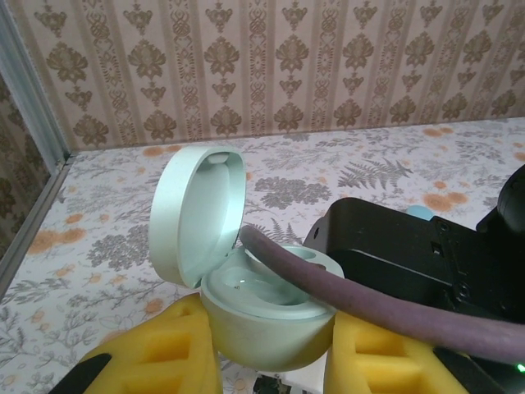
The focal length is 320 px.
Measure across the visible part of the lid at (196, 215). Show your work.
True span ≈ 3.7 cm
Opposite edges: (186, 286), (206, 146)
Span in pixels = sqrt((206 - 186)^2 + (286 - 146)^2) = 141 px
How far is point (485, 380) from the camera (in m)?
0.054
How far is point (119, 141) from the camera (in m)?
0.693
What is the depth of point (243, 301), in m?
0.075
